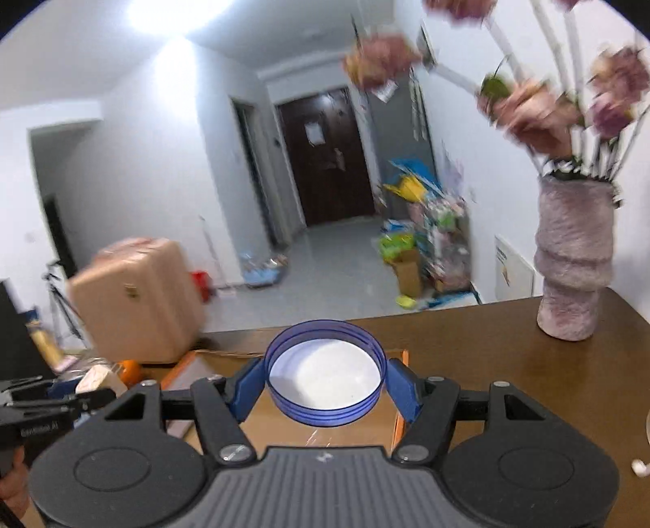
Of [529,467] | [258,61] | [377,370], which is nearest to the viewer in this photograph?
[529,467]

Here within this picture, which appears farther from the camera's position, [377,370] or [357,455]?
[377,370]

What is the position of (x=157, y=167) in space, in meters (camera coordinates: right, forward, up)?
(-1.709, 2.537, 1.252)

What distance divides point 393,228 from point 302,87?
295.1 centimetres

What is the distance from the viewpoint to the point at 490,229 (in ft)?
4.436

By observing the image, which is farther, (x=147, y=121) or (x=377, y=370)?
(x=147, y=121)

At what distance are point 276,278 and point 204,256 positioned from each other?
79.7 cm

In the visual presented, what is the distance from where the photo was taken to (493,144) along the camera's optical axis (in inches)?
41.12

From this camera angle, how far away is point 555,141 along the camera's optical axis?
6.45 inches

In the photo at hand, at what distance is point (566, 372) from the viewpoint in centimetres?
30.6

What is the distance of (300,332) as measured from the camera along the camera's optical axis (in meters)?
0.162

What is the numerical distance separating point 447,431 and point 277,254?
12.104 feet

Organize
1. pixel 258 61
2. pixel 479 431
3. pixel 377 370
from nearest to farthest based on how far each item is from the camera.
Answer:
pixel 377 370, pixel 479 431, pixel 258 61

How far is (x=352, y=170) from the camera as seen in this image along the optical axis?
173.17 inches

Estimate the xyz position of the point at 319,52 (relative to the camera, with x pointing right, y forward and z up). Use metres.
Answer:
(-0.095, 3.363, 3.461)

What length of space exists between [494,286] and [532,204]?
64.3 cm

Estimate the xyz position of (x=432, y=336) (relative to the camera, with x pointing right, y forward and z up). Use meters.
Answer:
(0.175, 0.471, -0.073)

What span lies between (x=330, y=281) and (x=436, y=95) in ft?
6.027

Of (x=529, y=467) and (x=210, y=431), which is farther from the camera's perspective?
(x=210, y=431)

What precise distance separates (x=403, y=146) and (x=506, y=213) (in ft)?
5.935

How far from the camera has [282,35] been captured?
2.601 metres

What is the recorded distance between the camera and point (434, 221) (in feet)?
6.012

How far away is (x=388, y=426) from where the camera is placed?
1.080 feet
